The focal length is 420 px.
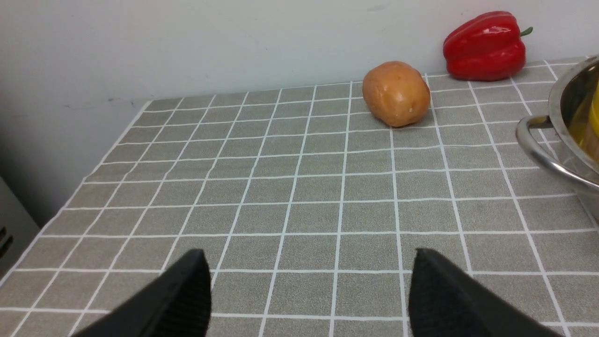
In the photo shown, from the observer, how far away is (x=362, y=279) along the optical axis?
302 millimetres

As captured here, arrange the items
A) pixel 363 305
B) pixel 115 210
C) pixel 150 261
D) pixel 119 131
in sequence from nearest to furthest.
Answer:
pixel 363 305 → pixel 150 261 → pixel 115 210 → pixel 119 131

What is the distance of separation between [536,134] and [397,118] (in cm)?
13.2

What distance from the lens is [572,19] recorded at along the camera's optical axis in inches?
20.05

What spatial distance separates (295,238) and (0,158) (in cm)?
64.0

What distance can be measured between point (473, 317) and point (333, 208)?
11.23 inches

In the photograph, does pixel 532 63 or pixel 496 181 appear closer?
pixel 496 181

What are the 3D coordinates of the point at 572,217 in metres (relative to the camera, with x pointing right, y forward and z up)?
(0.206, 0.323, -0.034)

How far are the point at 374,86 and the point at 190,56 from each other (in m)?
0.27

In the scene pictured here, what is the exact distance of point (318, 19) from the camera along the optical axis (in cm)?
53.0

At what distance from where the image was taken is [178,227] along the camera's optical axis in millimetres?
372

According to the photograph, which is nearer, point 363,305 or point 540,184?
point 363,305

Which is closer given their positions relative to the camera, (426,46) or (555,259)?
(555,259)

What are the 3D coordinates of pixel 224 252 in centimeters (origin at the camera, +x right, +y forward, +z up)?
(-6.2, 34.2, -6.3)

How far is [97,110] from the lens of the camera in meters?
0.64

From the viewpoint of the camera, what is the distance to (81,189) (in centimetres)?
44.3

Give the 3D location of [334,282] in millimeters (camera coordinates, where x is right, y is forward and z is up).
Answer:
(24, 304, -78)

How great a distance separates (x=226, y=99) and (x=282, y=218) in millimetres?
264

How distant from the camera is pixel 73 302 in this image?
1.045 feet

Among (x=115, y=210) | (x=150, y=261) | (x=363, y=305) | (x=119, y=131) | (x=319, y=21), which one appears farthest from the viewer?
(x=119, y=131)

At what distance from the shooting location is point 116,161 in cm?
48.1

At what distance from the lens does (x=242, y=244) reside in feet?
1.14

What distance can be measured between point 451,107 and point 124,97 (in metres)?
0.46
